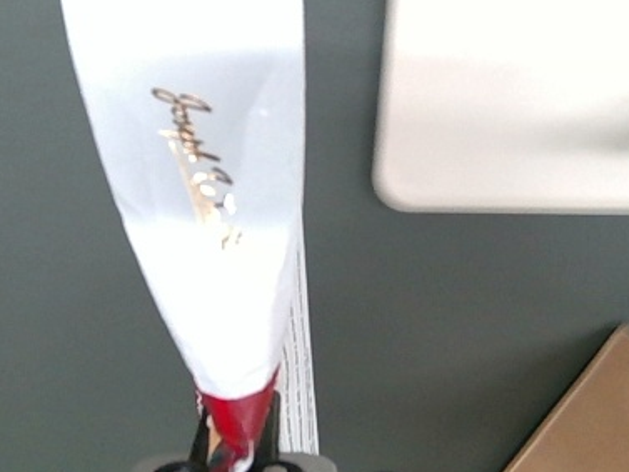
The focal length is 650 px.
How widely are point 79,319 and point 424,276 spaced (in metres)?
0.319

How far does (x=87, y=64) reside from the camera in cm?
10.6

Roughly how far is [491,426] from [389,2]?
43.6 centimetres

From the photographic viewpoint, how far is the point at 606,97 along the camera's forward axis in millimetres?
556

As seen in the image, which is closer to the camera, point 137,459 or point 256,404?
point 256,404

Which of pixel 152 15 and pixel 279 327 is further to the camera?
pixel 279 327

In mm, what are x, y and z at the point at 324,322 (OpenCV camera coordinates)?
(9, 81, 613)

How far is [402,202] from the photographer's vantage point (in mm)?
573

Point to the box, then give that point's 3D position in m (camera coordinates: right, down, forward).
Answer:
(199, 119), at (-0.020, -0.020, 0.110)

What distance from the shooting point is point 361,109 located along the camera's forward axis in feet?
1.762

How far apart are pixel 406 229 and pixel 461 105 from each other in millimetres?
118

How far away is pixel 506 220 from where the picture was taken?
0.592 meters

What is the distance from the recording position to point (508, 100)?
0.547 meters

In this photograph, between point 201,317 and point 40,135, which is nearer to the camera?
point 201,317

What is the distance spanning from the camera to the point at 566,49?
1.756 feet

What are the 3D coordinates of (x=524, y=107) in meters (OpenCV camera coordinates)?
(0.178, -0.109, 0.551)

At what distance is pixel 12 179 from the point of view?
1.729ft

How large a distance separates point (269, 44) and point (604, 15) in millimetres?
509
